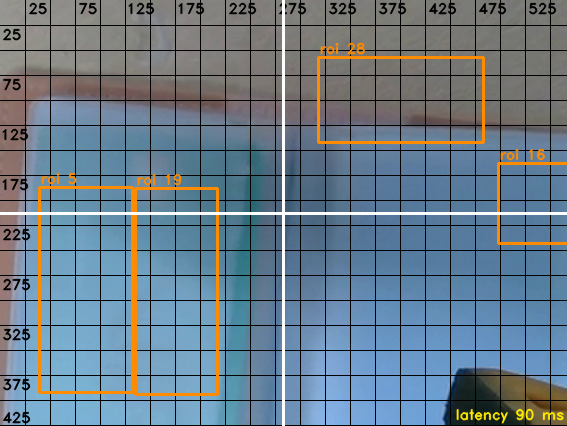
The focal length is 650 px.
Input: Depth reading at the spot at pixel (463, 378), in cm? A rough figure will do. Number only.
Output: 9
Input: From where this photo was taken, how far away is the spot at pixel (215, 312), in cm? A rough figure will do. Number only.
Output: 15
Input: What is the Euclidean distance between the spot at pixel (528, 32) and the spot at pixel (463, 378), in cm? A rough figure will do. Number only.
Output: 9
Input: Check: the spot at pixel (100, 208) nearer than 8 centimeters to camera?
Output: no
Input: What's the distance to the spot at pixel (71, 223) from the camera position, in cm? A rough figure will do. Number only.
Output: 15
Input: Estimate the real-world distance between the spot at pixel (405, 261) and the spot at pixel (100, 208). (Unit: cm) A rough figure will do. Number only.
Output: 7
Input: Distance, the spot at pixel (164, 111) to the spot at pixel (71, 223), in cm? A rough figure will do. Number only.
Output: 4
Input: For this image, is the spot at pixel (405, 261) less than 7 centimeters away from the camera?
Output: no
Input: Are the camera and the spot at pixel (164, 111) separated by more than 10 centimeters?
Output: yes
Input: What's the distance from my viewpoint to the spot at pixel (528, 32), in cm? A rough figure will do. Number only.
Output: 15
